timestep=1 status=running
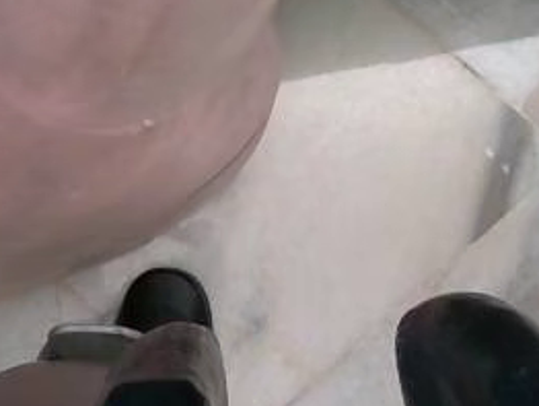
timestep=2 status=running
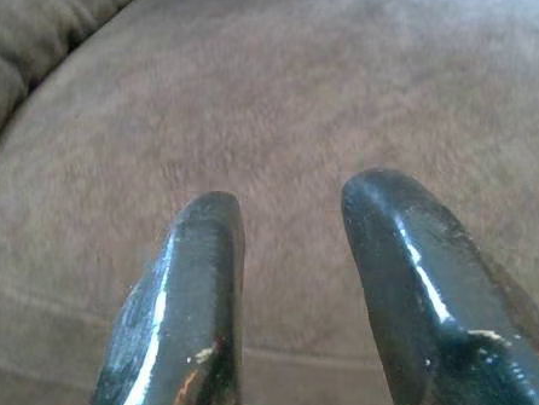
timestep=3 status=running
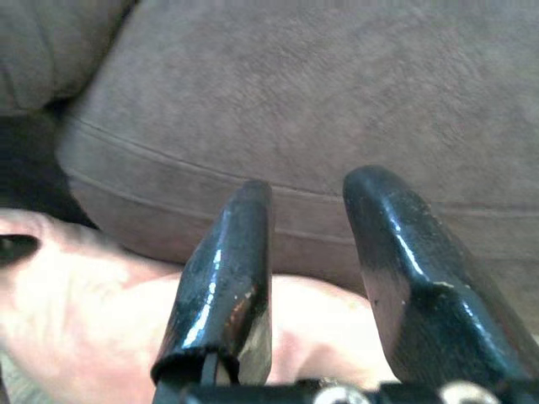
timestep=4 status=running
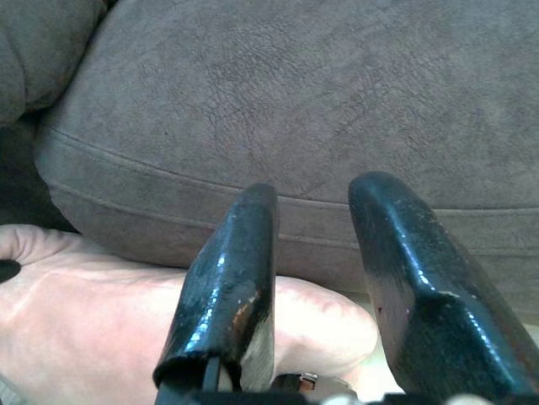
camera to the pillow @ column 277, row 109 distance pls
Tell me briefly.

Somewhere near 0.218 m.

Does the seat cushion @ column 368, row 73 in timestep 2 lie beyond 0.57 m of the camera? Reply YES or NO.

NO

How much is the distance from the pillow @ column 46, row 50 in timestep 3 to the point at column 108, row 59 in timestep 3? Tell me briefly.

About 0.046 m, straight-line.

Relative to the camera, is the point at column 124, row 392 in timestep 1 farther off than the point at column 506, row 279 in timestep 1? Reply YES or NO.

NO

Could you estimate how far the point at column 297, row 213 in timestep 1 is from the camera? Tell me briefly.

Maybe 0.639 m.

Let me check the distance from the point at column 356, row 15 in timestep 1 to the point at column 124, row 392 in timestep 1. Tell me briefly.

Close to 0.593 m.

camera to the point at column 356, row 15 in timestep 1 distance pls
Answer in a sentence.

Its depth is about 0.637 m.

